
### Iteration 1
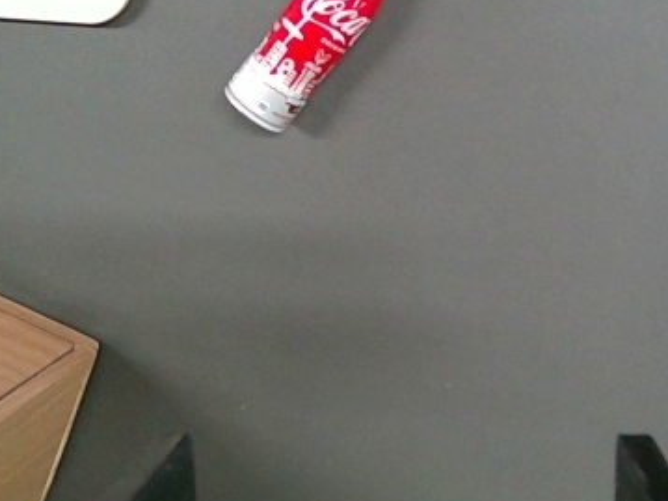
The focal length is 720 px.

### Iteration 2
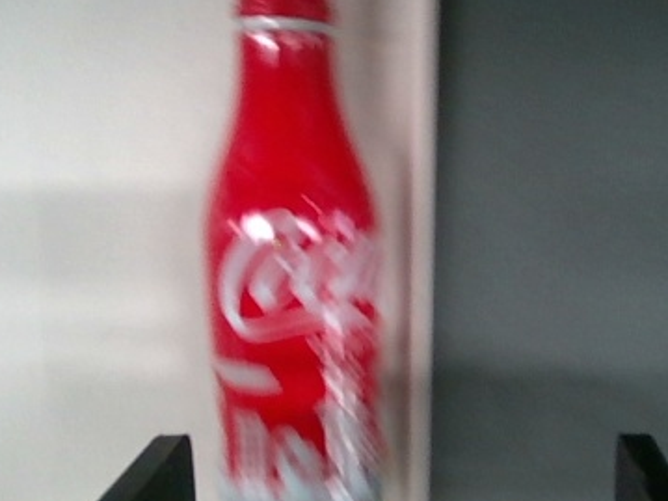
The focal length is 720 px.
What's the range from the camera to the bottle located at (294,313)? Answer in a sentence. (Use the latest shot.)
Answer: Seen from the camera, the bottle located at (294,313) lies at a depth of 206 mm.
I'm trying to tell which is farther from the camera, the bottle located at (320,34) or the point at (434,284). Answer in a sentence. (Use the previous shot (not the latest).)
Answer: Between the point at (434,284) and the bottle located at (320,34), the one that lies farther from the camera is the point at (434,284).
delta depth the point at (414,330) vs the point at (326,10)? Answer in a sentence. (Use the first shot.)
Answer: Along the depth axis, the point at (414,330) lies beyond the point at (326,10) by 106 mm.
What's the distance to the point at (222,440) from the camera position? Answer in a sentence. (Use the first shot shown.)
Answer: The point at (222,440) has a depth from the camera of 653 mm.
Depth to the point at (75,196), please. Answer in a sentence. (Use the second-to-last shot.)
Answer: The point at (75,196) sits 616 mm from the camera.
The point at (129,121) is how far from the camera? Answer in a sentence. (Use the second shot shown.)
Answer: The depth at the point at (129,121) is 257 mm.
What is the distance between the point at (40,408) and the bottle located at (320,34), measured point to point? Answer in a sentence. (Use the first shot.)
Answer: The segment joining the point at (40,408) and the bottle located at (320,34) has a length of 359 mm.
